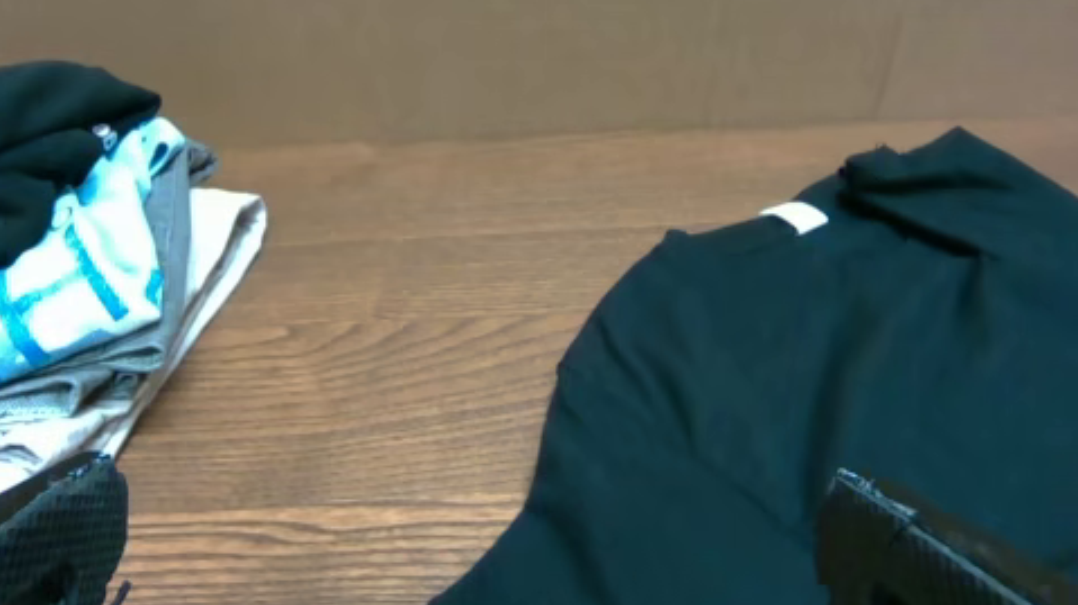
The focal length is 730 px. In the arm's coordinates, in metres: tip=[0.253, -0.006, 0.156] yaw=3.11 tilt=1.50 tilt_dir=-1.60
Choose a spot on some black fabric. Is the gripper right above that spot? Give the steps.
Black fabric: pixel (937, 345)
Spot straight below the gripper: below the picture
Gap right in the picture ≈ 0.229 m
Gap up in the picture ≈ 0.226 m
Picture right, in the arm's axes = (cos(yaw), sin(yaw)) = (cos(3.11), sin(3.11)) = (-1.000, 0.032)
Picture up, in the arm's axes = (-sin(yaw), cos(yaw)) = (-0.032, -1.000)
Move = gap right × picture right + gap up × picture up = 0.229 × (-1.000, 0.032) + 0.226 × (-0.032, -1.000) = (-0.236, -0.219) m
Goal = tip + move = (0.253, -0.006) + (-0.236, -0.219) = (0.017, -0.225) m
Length of the move = √((-0.236)² + (-0.219)²) = 0.322 m
Lined up (within 0.02 m)? 0.322 ≥ 0.02, so no
